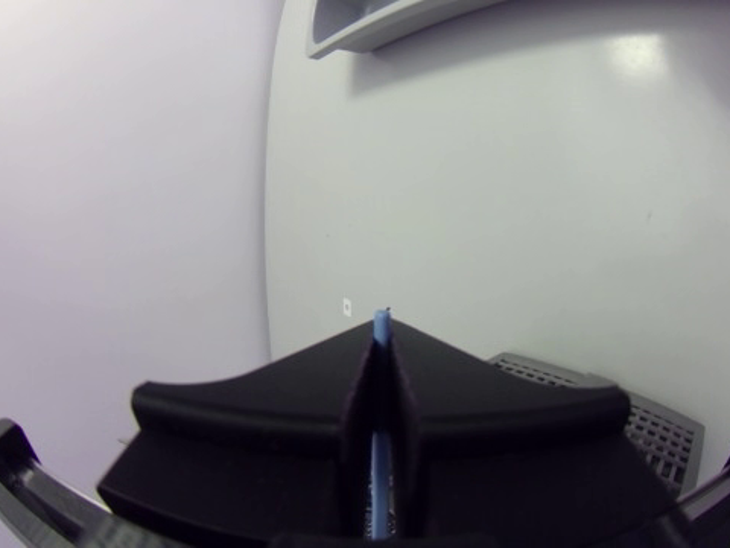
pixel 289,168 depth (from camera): 46.0 centimeters
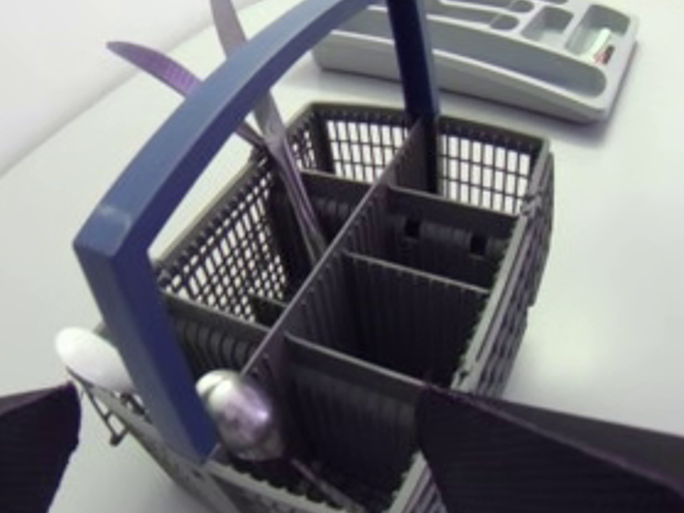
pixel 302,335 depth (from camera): 23.2 centimeters
